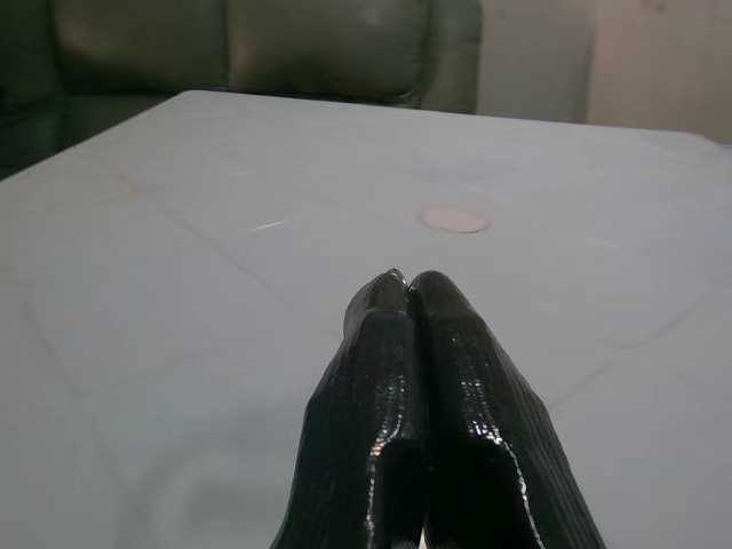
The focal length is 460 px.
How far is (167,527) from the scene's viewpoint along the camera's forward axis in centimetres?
14.4

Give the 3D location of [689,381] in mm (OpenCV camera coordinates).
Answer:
(150, 51, 210)

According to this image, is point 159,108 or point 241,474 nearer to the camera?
point 241,474

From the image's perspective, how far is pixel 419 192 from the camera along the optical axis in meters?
0.401

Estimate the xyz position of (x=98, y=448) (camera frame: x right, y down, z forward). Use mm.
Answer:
(-95, 65, 167)

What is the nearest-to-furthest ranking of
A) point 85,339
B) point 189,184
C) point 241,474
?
1. point 241,474
2. point 85,339
3. point 189,184

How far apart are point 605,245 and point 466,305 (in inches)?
11.64

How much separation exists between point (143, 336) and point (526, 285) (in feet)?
0.694

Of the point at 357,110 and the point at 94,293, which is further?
the point at 357,110

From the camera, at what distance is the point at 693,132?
0.905m

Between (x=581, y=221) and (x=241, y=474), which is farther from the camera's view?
(x=581, y=221)

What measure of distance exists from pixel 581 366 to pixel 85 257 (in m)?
0.284

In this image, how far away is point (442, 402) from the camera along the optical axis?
0.064 metres

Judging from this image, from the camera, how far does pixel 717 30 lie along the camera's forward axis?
2.805ft

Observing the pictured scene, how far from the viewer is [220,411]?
0.604 feet

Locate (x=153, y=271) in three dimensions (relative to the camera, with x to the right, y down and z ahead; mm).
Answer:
(-122, 1, 270)

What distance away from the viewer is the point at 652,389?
204 millimetres

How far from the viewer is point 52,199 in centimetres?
35.3

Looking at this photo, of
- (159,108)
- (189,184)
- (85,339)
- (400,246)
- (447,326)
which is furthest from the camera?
(159,108)

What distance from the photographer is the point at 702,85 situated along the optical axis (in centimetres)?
88.7

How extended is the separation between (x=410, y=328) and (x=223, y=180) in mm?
367

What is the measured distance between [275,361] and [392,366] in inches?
6.04

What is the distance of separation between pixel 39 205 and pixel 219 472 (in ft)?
0.953
